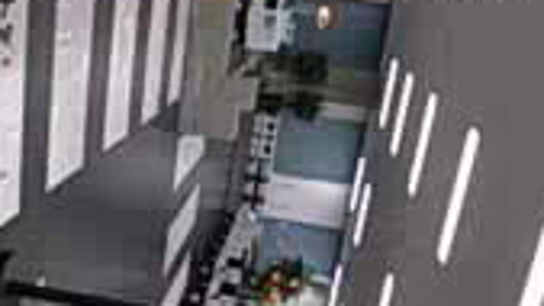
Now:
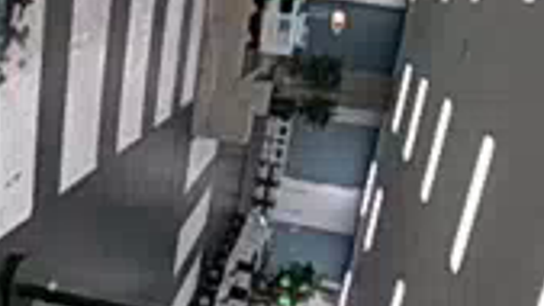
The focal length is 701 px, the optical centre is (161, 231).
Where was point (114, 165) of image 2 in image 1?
[101, 164]
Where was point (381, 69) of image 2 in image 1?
[368, 63]
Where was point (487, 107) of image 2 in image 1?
[471, 100]
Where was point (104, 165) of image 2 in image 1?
[91, 164]
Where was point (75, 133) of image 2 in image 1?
[61, 133]
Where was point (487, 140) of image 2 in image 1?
[472, 132]
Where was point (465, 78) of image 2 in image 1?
[449, 70]
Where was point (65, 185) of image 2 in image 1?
[53, 183]
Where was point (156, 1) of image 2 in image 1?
out of view
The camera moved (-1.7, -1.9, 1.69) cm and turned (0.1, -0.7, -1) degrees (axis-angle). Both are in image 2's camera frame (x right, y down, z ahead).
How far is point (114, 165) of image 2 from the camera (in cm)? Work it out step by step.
Same point in image 1: (101, 164)
Lens distortion: small
Corrected for the turn = (101, 164) rotated by (-0.1, 0.7, 1) degrees = (111, 164)
Parallax in x = 111 - 114 = -3 px, too small to triangulate
Depth by eye ≈ 427.5 cm
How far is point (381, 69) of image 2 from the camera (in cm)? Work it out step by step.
Same point in image 1: (368, 63)
Lens distortion: small
Corrected for the turn = (368, 63) rotated by (-0.1, 0.7, 1) degrees = (380, 67)
Parallax in y = 67 - 69 = -2 px, too small to triangulate
Depth by eye ≈ 1378.4 cm
